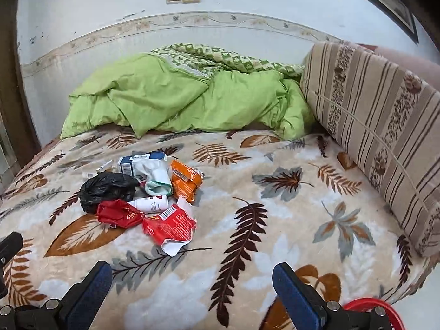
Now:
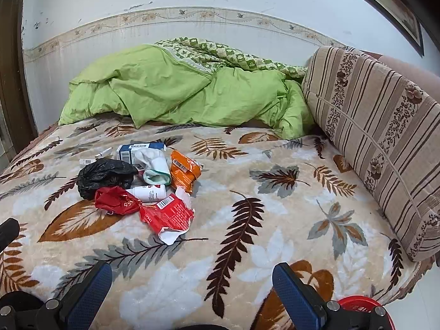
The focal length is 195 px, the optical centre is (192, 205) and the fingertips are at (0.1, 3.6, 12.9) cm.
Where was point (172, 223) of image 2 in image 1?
[175, 234]
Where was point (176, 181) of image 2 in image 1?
[178, 190]
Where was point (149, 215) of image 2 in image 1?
[152, 227]
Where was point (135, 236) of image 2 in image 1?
[139, 249]
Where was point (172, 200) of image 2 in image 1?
[174, 211]
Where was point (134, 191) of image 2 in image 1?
[136, 203]
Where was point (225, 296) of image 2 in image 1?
[229, 305]
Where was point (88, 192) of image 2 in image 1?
[91, 206]
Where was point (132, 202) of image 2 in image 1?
[135, 214]
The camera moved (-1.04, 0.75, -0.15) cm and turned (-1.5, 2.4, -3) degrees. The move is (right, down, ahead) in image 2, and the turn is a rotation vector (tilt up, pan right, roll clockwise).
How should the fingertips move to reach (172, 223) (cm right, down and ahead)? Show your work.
Match in image 1: (175, 234)
Lens distortion: small
With the camera's turn undone = (175, 234) rotated by (1.5, -2.4, 3) degrees = (165, 228)
Parallax in x = 165 - 172 = -7 px, too small to triangulate
Depth ≈ 30.2 cm
Right of the camera = (x - centre x) * depth / focal length = (172 - 192) * 30.2 / 195 = -3.1 cm
Down from the camera = (y - centre y) * depth / focal length = (223 - 205) * 30.2 / 195 = 2.8 cm
From the fingertips = (right, down, depth) - fingertips = (-3.1, 2.8, 30.2) - (0.1, 3.6, 12.9) = (-3.2, -0.8, 17.3) cm
Between the fingers? no
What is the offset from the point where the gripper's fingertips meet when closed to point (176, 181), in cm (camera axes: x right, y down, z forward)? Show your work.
Match in image 1: (178, 190)
Lens distortion: small
With the camera's turn undone = (178, 190) rotated by (1.5, -2.4, 3) degrees = (171, 184)
Parallax in x = 171 - 176 = -5 px, too small to triangulate
Depth ≈ 37.0 cm
Right of the camera ≈ -3.0 cm
Down from the camera ≈ -4.8 cm
From the fingertips = (right, down, depth) - fingertips = (-3.0, -4.8, 37.0) - (0.1, 3.6, 12.9) = (-3.1, -8.4, 24.1) cm
Between the fingers? no
